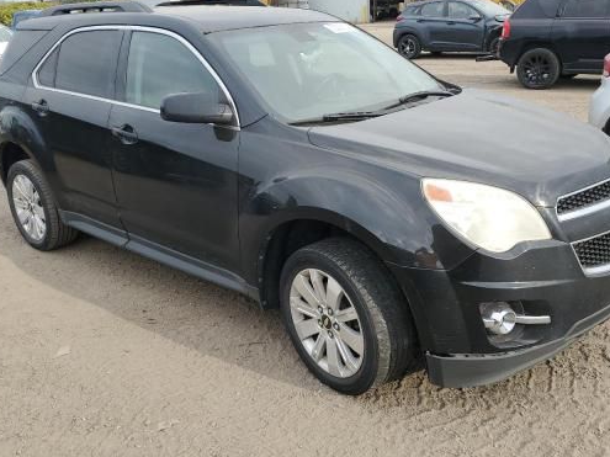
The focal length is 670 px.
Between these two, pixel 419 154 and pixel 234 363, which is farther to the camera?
pixel 234 363

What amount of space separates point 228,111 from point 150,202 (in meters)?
0.88

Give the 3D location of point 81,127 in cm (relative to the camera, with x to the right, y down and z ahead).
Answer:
(-143, -65, 428)

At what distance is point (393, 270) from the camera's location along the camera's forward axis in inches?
109

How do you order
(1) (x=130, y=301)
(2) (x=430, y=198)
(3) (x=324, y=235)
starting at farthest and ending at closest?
1. (1) (x=130, y=301)
2. (3) (x=324, y=235)
3. (2) (x=430, y=198)

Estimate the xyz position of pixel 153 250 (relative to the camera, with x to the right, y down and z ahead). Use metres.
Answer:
(-0.93, 0.14, 4.08)

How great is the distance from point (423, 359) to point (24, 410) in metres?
1.93

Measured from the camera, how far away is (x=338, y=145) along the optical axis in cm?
304

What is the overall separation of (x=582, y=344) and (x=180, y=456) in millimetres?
2116

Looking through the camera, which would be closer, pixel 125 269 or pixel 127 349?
pixel 127 349

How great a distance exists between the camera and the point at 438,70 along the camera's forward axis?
1502 centimetres

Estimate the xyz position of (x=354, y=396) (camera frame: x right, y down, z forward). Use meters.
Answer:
(0.23, 0.79, 3.14)

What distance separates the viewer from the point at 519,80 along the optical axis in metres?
12.0

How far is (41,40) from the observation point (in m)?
4.90

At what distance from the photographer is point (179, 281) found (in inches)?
180

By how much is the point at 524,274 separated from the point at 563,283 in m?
0.19

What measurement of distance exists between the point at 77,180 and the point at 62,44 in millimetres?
1003

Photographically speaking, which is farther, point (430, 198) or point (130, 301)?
point (130, 301)

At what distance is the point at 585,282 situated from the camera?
9.05 ft

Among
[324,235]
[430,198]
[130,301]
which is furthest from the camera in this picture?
[130,301]

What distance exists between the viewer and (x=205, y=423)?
3.04 m

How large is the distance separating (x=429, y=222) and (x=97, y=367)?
6.48 feet

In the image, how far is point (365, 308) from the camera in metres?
2.86
